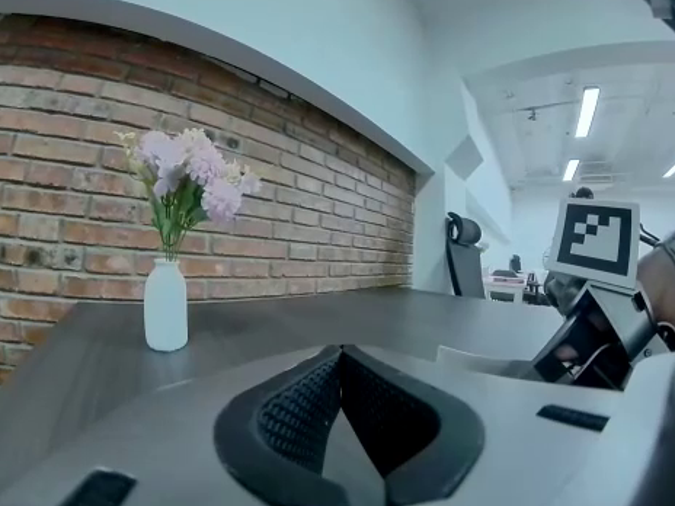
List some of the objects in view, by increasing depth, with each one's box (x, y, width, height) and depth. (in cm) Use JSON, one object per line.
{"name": "purple flower bouquet", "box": [118, 129, 142, 133], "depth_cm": 21.4}
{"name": "white vase", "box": [144, 259, 44, 93], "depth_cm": 25.0}
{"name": "black office chair", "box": [445, 212, 41, 86], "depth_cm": 104.2}

